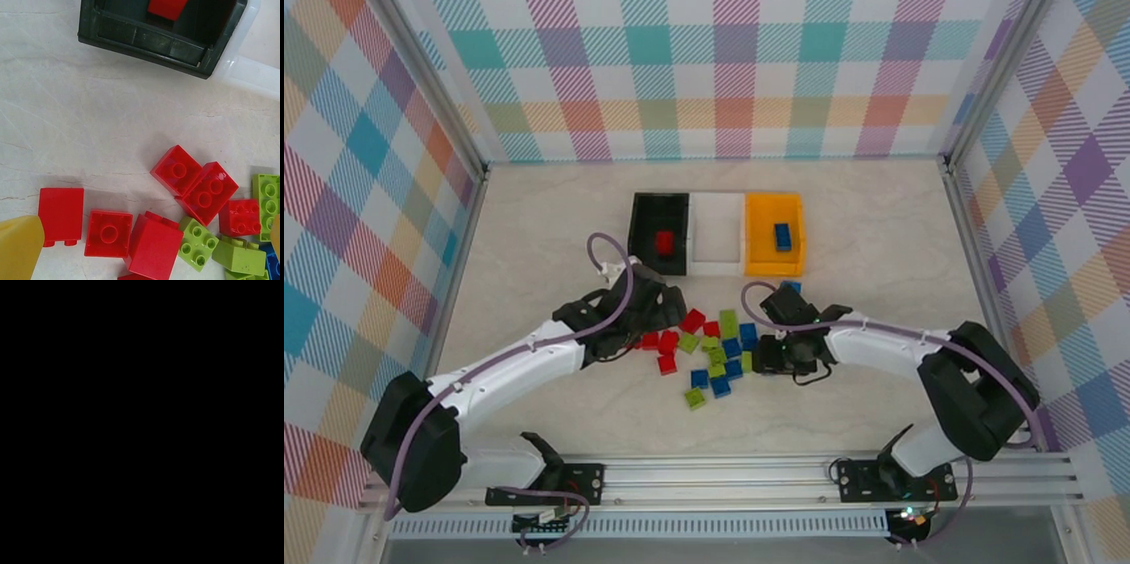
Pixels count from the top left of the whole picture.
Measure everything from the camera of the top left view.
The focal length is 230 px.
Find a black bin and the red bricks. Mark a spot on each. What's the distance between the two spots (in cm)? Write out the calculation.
Black bin: at (147, 41), depth: about 19.0 cm
Red bricks: at (108, 234), depth: about 17.2 cm
Offset across the image: about 15.6 cm
Depth offset = 19.0 - 17.2 = 1.8 cm
Straight-line distance = sqrt(offset across the image^2 + depth offset^2) = sqrt(15.6^2 + 1.8^2) = 15.7 cm
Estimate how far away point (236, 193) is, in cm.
23.0
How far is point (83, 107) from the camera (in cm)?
20.4
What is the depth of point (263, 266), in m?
0.189
